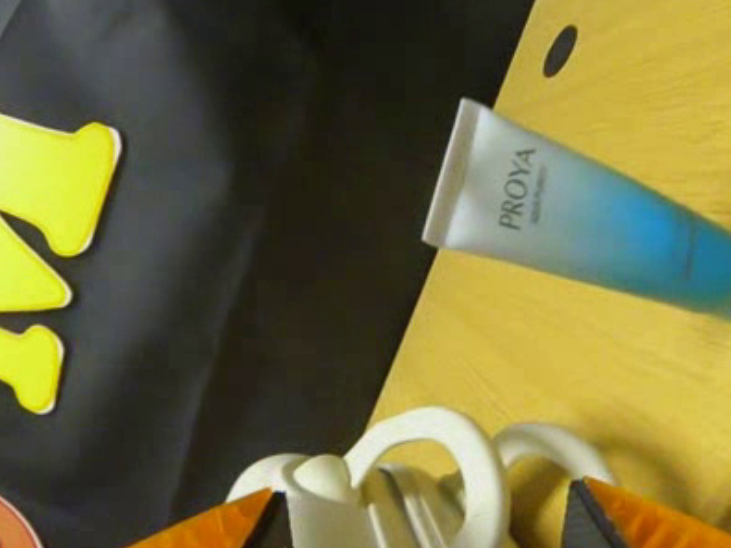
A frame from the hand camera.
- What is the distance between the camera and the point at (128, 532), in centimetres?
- 60.9 cm
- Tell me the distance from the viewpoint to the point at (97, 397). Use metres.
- 0.577 m
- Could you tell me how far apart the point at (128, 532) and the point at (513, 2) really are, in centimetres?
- 82.6 cm
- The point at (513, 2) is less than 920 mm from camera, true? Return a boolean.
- true
